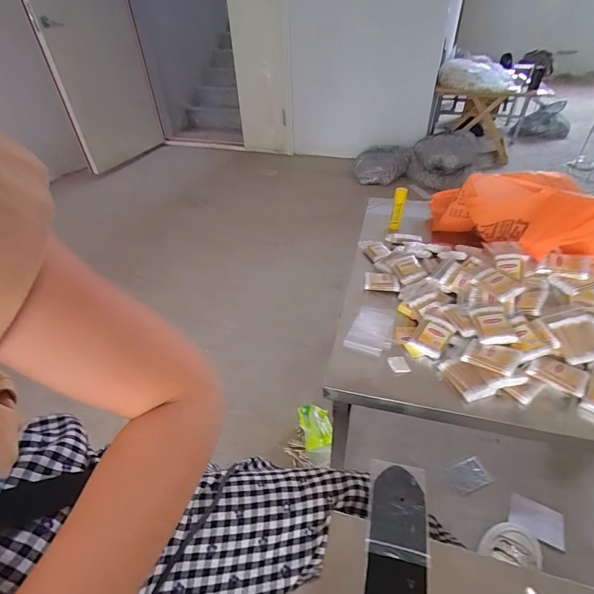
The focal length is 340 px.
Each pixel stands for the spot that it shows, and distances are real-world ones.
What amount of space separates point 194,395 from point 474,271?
2.054ft

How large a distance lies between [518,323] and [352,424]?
56.3 centimetres

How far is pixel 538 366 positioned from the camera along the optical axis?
0.54 meters

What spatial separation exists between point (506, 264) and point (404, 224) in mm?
474

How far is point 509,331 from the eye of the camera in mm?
561

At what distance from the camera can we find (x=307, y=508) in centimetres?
41.2

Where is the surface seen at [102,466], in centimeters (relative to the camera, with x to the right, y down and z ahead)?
(-11.8, 10.3, 20.7)

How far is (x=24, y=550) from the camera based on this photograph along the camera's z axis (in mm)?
258

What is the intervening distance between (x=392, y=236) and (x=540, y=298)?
400mm

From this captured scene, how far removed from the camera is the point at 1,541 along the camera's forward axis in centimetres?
25.2

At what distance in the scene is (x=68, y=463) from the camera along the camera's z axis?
330 millimetres

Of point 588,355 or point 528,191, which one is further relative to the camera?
point 528,191

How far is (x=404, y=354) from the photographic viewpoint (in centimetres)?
60.9

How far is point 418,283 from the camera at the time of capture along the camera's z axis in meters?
0.72

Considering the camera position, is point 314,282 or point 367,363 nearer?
point 367,363

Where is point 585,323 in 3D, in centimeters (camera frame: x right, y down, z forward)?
(47.0, 4.4, 55.4)

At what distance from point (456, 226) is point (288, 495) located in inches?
31.21

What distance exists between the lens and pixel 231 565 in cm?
36.6

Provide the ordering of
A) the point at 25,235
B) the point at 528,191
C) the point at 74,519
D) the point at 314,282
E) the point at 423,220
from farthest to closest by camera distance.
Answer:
the point at 314,282, the point at 423,220, the point at 528,191, the point at 74,519, the point at 25,235

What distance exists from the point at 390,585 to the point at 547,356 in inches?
16.80

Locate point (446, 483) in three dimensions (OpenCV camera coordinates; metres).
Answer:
(0.395, 0.493, 0.898)

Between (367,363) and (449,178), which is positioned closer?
(367,363)

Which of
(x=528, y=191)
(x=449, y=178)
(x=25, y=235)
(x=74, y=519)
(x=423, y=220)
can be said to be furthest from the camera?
(x=449, y=178)
